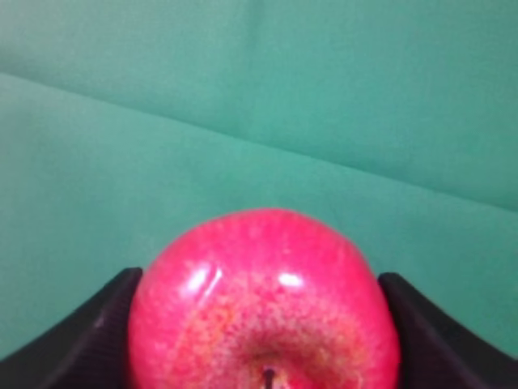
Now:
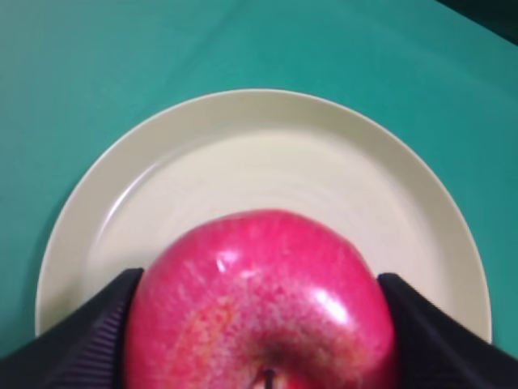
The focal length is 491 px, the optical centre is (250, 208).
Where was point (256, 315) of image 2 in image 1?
moved
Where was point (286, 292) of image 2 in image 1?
moved
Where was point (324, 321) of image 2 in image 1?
moved
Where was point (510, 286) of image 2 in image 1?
out of view
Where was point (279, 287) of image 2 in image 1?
moved
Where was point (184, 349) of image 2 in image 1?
moved
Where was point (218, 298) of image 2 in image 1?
moved
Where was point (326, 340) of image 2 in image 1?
moved
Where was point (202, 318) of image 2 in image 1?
moved
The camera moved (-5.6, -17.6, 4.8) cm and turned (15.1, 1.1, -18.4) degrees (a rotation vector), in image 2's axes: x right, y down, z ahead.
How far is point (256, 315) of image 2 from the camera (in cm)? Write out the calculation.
Same point in image 1: it moved, so can't triangulate
Depth by eye ≈ 9.2 cm
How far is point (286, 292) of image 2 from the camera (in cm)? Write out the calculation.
Same point in image 1: it moved, so can't triangulate
Depth by eye ≈ 9.2 cm
